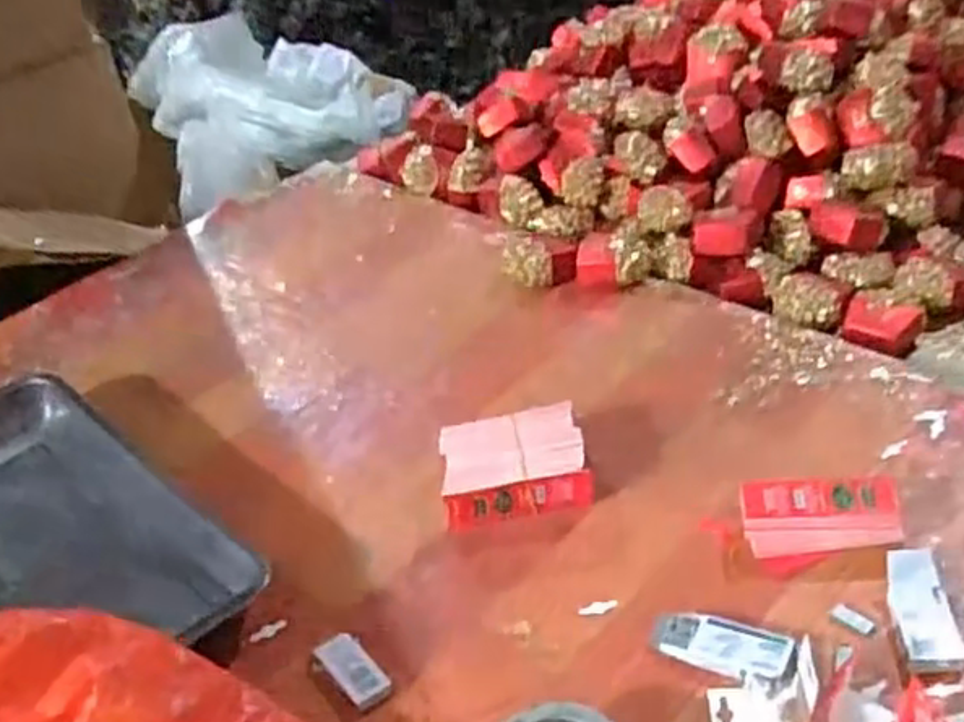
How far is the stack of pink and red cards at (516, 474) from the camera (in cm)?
89.0
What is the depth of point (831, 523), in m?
0.805
